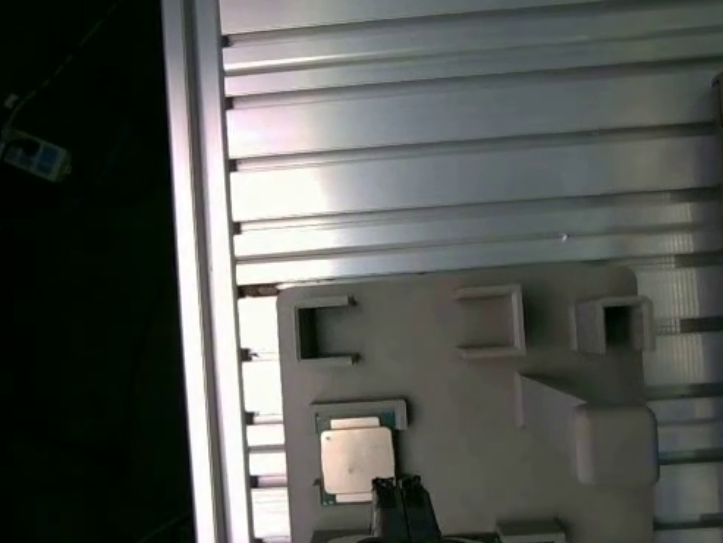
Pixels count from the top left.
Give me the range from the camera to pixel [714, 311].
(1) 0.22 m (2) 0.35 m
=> 2
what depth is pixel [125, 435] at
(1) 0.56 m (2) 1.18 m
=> 2
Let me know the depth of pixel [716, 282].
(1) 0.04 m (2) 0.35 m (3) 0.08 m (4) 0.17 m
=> 2
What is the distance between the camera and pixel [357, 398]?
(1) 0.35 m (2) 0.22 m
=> 1
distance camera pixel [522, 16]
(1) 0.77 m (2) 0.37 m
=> 2
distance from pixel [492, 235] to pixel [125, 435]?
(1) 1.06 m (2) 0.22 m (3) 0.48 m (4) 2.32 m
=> 1
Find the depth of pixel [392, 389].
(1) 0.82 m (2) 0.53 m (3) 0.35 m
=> 3
